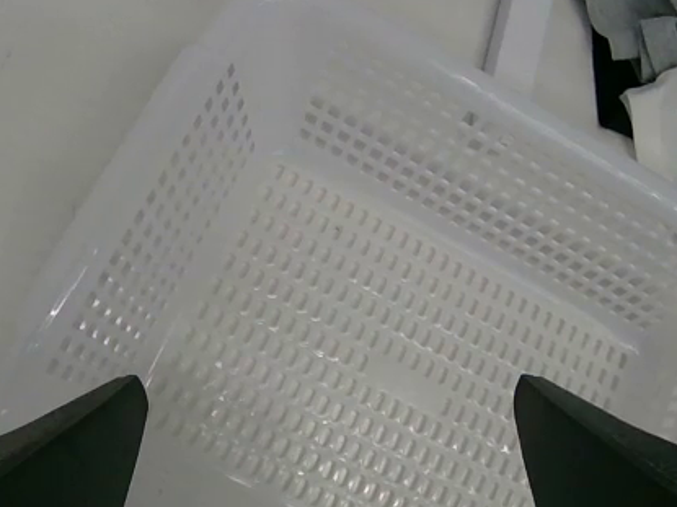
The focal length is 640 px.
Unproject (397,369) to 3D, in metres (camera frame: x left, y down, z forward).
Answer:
(-0.035, 0.068, 0.374)

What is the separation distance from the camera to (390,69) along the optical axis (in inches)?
12.59

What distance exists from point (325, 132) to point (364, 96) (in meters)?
0.04

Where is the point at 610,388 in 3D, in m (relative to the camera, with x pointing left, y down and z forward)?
(-0.172, 0.085, 0.396)

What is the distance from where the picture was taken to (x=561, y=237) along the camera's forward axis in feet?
1.19

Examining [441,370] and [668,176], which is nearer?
[441,370]

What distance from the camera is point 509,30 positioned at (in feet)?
1.42

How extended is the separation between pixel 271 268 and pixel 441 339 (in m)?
0.11

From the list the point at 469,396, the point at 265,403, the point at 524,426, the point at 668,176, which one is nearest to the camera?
the point at 524,426

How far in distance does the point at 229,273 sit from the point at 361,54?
5.48 inches

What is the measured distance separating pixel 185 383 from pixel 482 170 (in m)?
0.20

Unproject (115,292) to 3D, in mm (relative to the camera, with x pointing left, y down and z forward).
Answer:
(100, 18, 284)

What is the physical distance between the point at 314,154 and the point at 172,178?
0.11 meters

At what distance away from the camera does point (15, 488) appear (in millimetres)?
89

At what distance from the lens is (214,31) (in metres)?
0.30

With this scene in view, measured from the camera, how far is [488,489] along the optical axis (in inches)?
14.38

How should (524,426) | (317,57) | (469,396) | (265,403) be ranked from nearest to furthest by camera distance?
(524,426)
(317,57)
(265,403)
(469,396)

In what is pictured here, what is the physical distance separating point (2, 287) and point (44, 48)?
0.15m

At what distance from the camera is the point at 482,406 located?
14.87 inches

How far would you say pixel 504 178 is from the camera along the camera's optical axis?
345 millimetres

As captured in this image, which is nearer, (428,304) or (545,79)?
(428,304)

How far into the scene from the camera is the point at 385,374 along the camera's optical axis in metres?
0.37

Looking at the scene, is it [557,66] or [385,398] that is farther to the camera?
[557,66]
